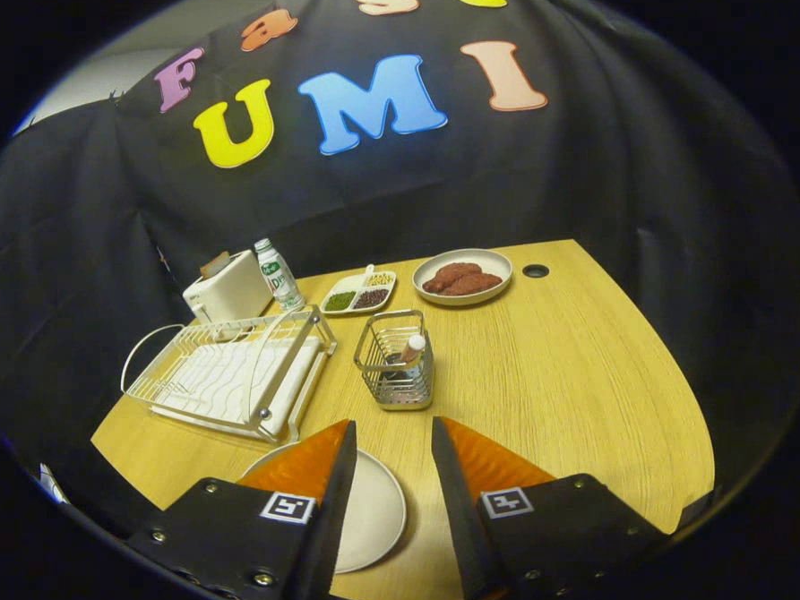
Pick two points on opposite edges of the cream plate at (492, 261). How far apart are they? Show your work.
True size ~ 20.9 cm
Opposite edges: (413, 282), (512, 271)
Apparent size = sqrt((512 - 413)**2 + (282 - 271)**2) = 100 px
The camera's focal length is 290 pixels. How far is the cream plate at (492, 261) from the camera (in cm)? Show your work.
Distance = focal length * true size / apparent size = 290 * 20.9 / 100 = 60.6 cm
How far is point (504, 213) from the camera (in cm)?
71.4
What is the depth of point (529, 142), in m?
0.585
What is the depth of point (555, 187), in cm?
64.2
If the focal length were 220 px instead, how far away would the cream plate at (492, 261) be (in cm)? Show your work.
Distance = focal length * true size / apparent size = 220 * 20.9 / 100 = 46.0 cm
